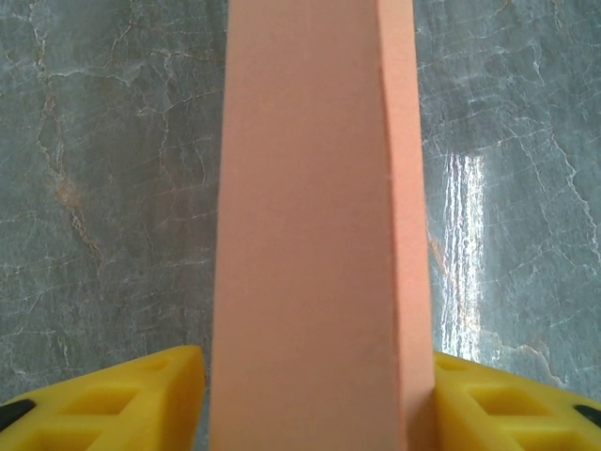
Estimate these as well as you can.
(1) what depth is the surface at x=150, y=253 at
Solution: Somewhere near 17.1 cm.
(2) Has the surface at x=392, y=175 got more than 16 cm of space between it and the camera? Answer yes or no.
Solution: no
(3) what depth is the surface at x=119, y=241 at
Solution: Estimated at 17.1 cm.
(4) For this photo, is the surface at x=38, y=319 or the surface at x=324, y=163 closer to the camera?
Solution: Looks like the surface at x=324, y=163.
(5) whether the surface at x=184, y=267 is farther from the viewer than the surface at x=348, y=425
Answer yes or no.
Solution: yes
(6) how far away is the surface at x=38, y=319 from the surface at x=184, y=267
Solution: Looks like 6.8 cm.
